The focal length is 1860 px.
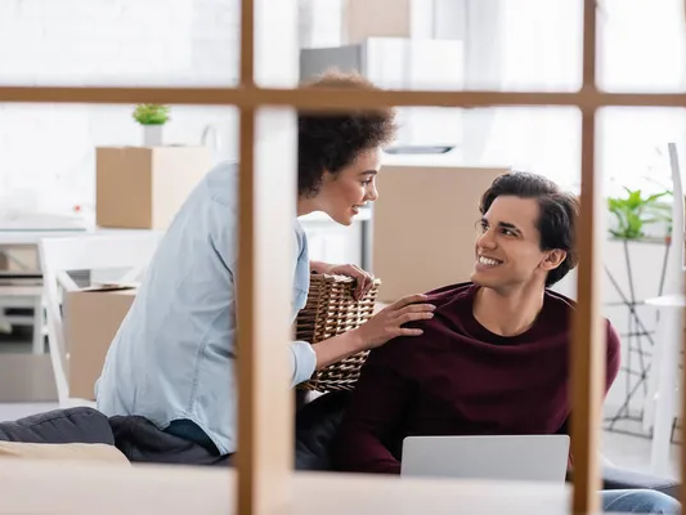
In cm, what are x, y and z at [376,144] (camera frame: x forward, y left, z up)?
(381, -7, 23)

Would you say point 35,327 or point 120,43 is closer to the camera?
point 35,327

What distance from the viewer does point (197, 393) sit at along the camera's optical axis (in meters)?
3.23

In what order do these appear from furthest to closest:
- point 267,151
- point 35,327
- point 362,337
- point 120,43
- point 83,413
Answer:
point 120,43 > point 35,327 > point 362,337 > point 83,413 > point 267,151

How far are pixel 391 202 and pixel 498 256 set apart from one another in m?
0.85

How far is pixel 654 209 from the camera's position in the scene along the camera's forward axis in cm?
765

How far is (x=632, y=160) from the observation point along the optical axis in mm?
7631

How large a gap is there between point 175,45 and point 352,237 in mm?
1461

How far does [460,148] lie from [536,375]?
5451 mm

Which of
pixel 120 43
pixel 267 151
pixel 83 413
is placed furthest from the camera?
pixel 120 43

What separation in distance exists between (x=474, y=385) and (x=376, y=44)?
4810 mm

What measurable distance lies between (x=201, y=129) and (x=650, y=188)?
8.07 ft

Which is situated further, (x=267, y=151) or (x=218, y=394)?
(x=218, y=394)

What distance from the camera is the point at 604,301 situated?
7.38m

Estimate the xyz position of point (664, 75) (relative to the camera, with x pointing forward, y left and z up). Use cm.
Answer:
(751, -130, 73)

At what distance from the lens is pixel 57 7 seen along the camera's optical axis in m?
8.77

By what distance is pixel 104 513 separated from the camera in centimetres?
111

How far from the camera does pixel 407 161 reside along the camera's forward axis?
757cm

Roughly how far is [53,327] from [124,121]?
406 centimetres

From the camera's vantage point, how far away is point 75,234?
19.6 ft

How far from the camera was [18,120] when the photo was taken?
28.0ft

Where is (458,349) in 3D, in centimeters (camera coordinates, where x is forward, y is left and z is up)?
(370, -23, -18)
